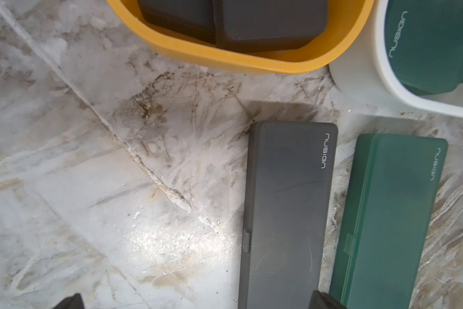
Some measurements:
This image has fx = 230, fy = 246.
Estimate the left/right move needed to align the gripper with the white bin at pixel (379, 88).
Answer: 12.3cm right.
With 7cm more along my pointing direction, would I still be short of the green pencil case at pixel (398, 163)?
Answer: Yes.
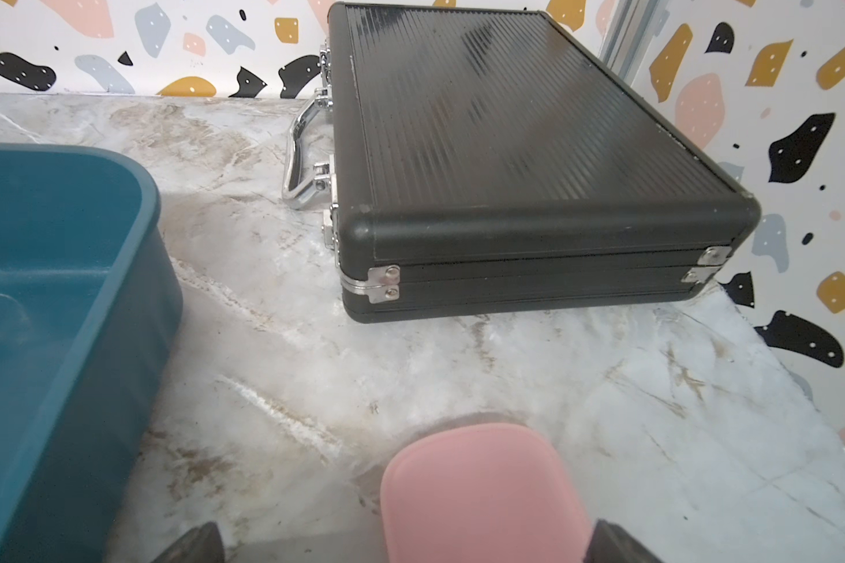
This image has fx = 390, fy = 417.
Estimate the left/right move needed to align the gripper with the blue bin at pixel (21, 292).
Answer: 20.1cm left.
With 8cm more along my pointing direction, would I still be short of the pink case at pixel (482, 513)?
Answer: No.
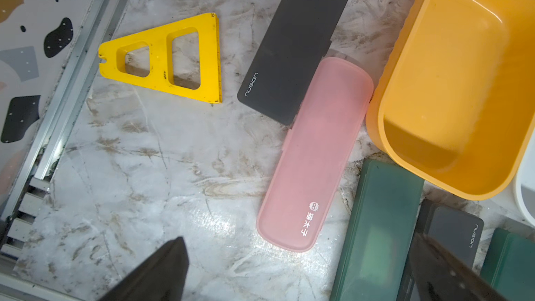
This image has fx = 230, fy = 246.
Estimate the left/right move needed to align the gripper with the black case at pixel (295, 44).
Answer: 0.5cm left.
With 10cm more along my pointing direction, would I still be short of the black case at pixel (295, 44)?
Answer: Yes.
